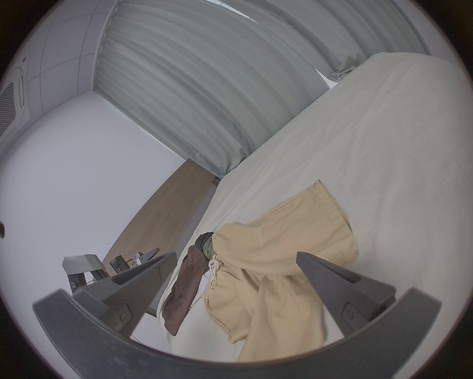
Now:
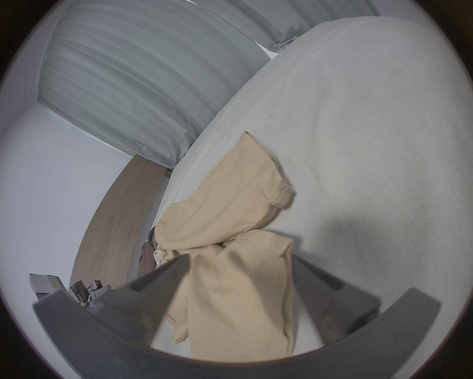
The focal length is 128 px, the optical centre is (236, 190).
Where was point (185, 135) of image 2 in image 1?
[239, 150]
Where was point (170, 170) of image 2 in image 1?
[218, 179]
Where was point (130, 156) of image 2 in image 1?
[183, 159]
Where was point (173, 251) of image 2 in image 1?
[241, 269]
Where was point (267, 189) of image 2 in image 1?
[346, 252]
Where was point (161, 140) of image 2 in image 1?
[215, 150]
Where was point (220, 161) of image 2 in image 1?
[289, 199]
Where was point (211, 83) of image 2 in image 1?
[271, 105]
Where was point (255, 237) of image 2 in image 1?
hidden
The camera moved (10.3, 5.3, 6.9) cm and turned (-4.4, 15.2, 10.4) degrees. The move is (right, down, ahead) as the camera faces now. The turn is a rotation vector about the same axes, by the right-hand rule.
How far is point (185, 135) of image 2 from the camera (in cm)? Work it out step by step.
Match in image 1: (239, 150)
Lens distortion: too large to triangulate
Estimated depth ≈ 107.4 cm
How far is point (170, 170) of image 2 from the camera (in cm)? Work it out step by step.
Match in image 1: (218, 179)
Lens distortion: too large to triangulate
Estimated depth ≈ 135.8 cm
